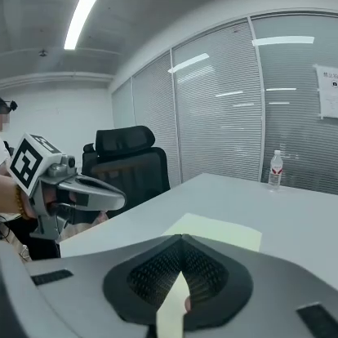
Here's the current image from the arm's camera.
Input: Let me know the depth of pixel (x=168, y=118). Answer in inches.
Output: 60 inches
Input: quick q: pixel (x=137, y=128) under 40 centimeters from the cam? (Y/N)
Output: N
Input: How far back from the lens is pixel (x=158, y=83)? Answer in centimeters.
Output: 149 centimeters
